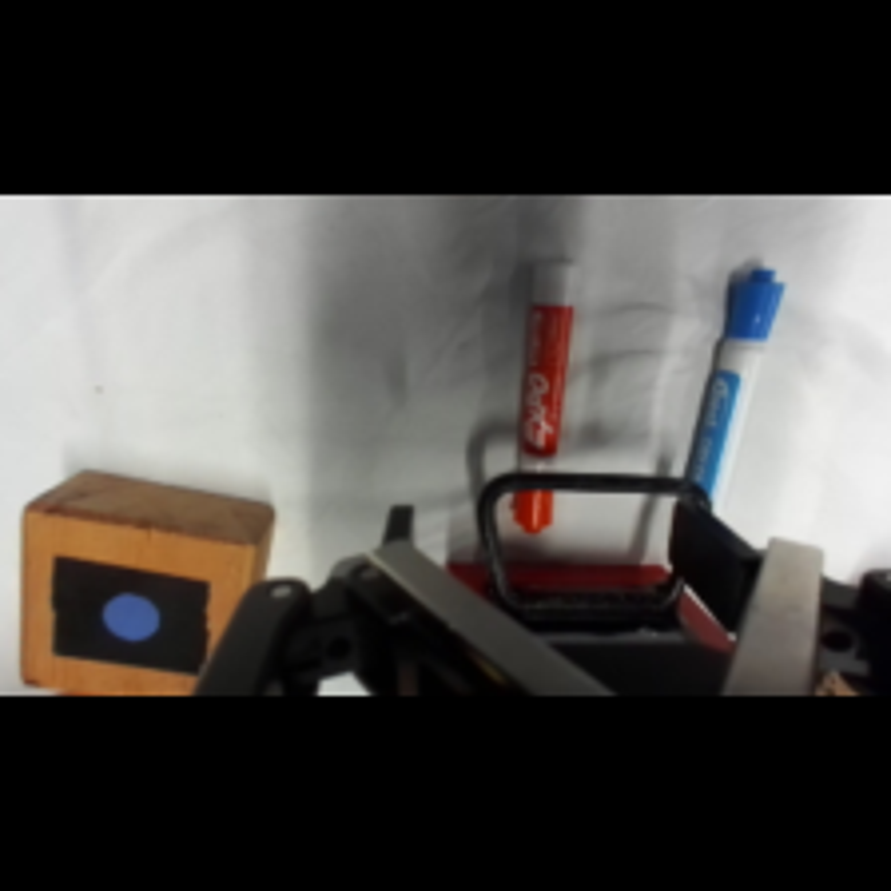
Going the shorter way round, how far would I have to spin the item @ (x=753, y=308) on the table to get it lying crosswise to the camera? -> roughly 84°
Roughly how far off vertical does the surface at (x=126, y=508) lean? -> roughly 4°
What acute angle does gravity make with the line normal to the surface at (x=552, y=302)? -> roughly 13°
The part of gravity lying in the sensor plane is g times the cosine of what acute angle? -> roughly 73°
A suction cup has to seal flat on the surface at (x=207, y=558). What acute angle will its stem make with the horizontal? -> roughly 89°
